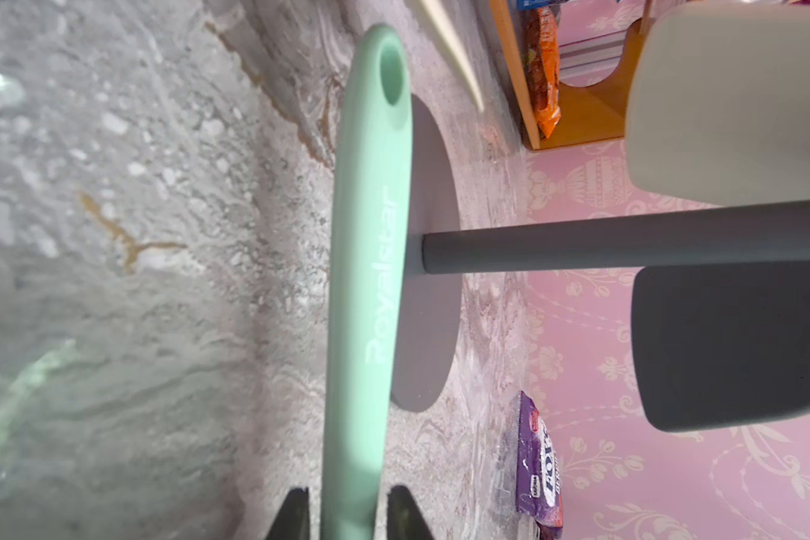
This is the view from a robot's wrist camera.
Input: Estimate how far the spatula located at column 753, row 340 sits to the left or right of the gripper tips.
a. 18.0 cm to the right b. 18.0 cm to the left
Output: a
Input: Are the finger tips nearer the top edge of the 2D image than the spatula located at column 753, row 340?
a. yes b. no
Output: b
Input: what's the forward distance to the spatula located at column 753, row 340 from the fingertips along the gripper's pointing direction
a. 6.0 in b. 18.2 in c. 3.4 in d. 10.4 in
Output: c
